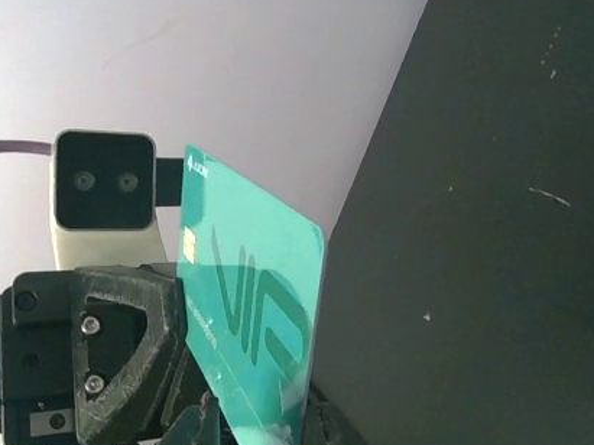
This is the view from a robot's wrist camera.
Input: By how much does the camera's distance to pixel (198, 357) exceed its distance to pixel (302, 348) in millimetres?
Output: 54 millimeters
Input: How far is pixel (531, 314) from where the picture was taken in millimetres?
Output: 358 millimeters
Input: What's the distance from my viewpoint to pixel (363, 114) in millimetres?
Output: 752 millimeters
Input: distance camera pixel (101, 380)
(in millimetres)
Output: 192 millimeters
Input: Does pixel (578, 6) lie farther from the camera than pixel (148, 93)?
Output: No
